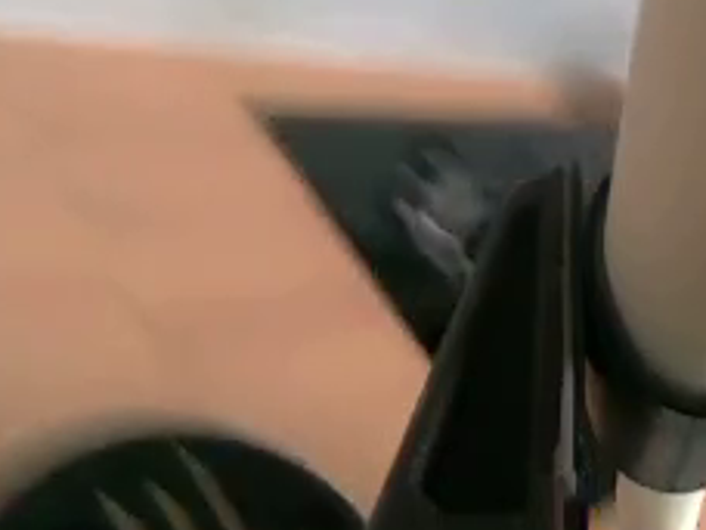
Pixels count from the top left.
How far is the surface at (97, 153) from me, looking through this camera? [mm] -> roughly 728 mm
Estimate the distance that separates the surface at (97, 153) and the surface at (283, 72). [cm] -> roughly 15.4 cm
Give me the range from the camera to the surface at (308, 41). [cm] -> roughly 79.2 cm
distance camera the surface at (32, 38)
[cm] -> roughly 75.5 cm
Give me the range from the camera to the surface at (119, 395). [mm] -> roughly 606 mm
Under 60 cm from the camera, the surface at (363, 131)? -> no
